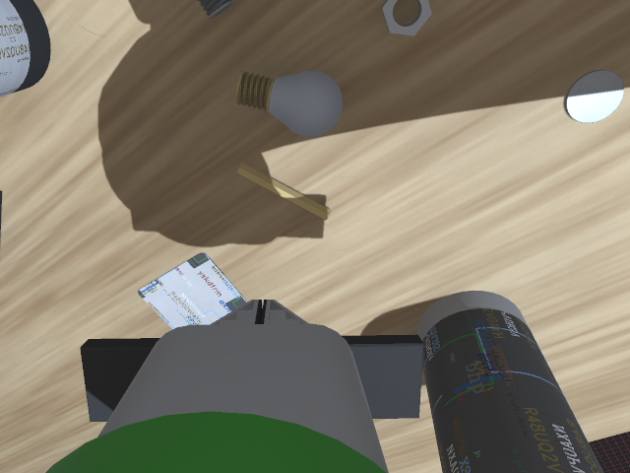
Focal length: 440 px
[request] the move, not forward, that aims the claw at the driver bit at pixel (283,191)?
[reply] Right 0.8 centimeters; up 3.8 centimeters
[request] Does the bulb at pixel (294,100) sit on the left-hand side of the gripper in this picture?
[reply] No
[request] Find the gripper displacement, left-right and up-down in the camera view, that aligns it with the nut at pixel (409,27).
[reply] Right 5.6 centimeters; up 10.4 centimeters
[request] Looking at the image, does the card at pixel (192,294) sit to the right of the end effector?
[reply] No
